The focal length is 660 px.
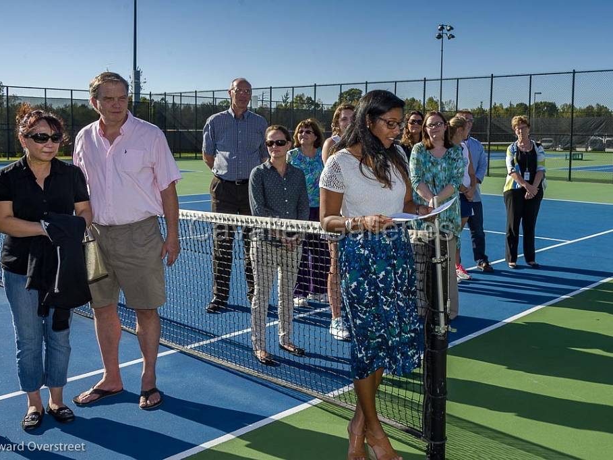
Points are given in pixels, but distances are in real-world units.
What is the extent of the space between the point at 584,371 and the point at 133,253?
3685mm

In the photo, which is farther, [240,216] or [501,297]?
[501,297]

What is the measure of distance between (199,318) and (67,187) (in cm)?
278

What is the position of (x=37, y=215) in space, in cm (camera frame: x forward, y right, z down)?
(421, -170, -9)

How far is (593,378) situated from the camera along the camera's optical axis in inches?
204

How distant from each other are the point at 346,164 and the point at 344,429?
1776 mm

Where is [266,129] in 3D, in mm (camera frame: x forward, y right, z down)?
(7043, -432, -1070)

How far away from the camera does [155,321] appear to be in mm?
4835

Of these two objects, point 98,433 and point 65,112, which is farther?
point 65,112

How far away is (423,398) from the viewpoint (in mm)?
4417

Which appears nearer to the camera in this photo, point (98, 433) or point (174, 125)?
point (98, 433)

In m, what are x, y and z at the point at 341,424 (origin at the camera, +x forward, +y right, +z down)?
(4.40, 0.23, 1.30)

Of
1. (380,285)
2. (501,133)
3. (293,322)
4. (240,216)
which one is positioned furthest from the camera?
(501,133)

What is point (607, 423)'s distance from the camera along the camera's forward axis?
4372 millimetres

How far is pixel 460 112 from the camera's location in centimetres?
802

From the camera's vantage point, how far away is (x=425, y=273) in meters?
3.94

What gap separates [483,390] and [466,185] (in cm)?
363

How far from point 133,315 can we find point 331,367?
2.57 metres

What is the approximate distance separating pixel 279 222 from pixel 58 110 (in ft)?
106

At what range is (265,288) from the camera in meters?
5.58

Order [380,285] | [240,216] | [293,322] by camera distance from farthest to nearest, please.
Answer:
[293,322]
[240,216]
[380,285]

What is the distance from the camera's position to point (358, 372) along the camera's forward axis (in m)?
3.72

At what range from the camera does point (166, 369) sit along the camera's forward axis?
5.43 metres
